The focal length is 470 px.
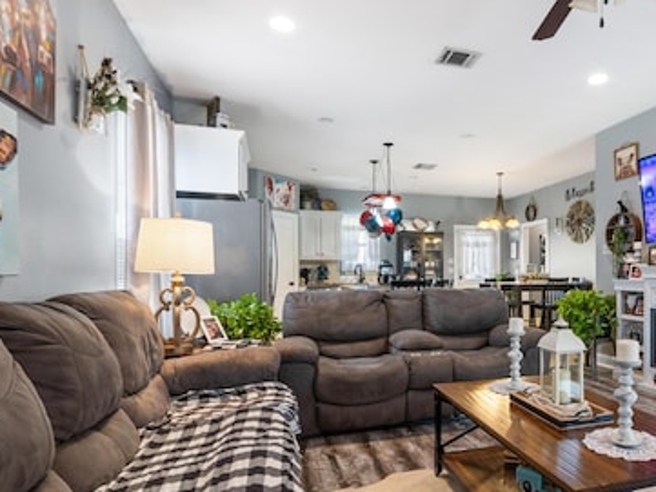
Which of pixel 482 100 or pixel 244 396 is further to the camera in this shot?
pixel 482 100

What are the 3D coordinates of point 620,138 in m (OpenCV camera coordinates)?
(3.12, -1.15, 4.63)

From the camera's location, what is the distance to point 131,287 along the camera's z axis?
3.39 meters

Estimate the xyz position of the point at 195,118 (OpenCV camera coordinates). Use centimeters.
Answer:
(-122, -122, 513)

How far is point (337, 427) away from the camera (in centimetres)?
310

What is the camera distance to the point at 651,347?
3.79m

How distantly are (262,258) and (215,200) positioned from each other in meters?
0.67

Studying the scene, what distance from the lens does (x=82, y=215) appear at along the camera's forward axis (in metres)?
2.70

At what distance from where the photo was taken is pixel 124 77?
3338 mm

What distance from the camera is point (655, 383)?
147 inches

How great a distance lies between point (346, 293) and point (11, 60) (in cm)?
243

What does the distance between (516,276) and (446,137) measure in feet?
14.6

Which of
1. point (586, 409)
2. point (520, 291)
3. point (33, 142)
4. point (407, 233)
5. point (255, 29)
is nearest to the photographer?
point (586, 409)

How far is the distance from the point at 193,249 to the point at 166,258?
15cm

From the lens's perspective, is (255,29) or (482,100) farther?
(482,100)

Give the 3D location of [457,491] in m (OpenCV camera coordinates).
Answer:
(0.64, 1.21, 2.17)

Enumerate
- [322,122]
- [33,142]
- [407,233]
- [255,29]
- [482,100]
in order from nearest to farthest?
[33,142] < [255,29] < [482,100] < [322,122] < [407,233]

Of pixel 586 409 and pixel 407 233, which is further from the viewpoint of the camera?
pixel 407 233

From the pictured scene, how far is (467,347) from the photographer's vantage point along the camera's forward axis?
366 cm

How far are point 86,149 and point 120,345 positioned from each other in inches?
46.6

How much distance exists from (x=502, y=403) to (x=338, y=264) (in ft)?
23.2

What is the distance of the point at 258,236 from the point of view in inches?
185

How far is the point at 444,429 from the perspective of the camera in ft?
10.0
